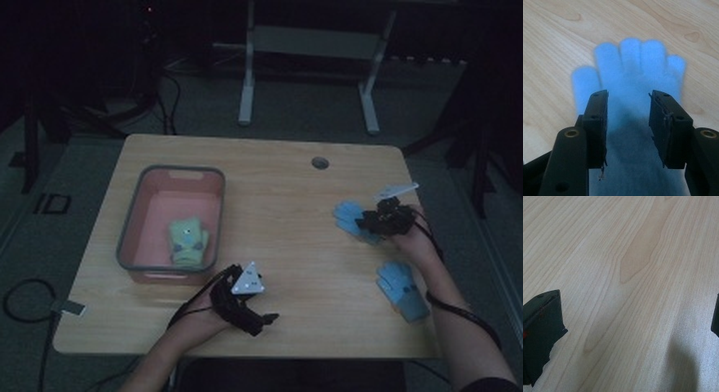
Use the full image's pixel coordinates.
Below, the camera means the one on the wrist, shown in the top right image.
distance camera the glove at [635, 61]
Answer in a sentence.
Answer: The camera is 13.9 centimetres from the glove at [635, 61].
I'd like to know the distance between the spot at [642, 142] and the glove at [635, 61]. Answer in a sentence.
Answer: The distance is about 6.6 centimetres.
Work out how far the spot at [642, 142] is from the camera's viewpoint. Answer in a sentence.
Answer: It's about 10.0 centimetres away.
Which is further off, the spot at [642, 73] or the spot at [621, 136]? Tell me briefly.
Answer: Looks like the spot at [642, 73].
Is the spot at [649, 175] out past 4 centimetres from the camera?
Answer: Yes.
